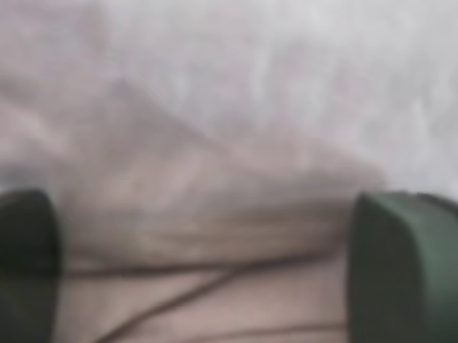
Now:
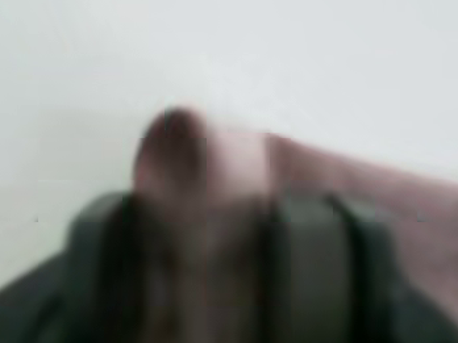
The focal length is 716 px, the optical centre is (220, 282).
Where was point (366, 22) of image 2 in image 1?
out of view
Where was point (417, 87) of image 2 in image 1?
out of view
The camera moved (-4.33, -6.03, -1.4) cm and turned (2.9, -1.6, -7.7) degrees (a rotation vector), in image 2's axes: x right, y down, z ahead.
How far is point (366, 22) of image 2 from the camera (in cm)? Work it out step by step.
In image 1: out of view, so can't triangulate
Depth by eye ~ 12.0 cm
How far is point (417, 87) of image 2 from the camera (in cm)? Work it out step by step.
In image 1: out of view, so can't triangulate
Depth by eye ~ 12.2 cm
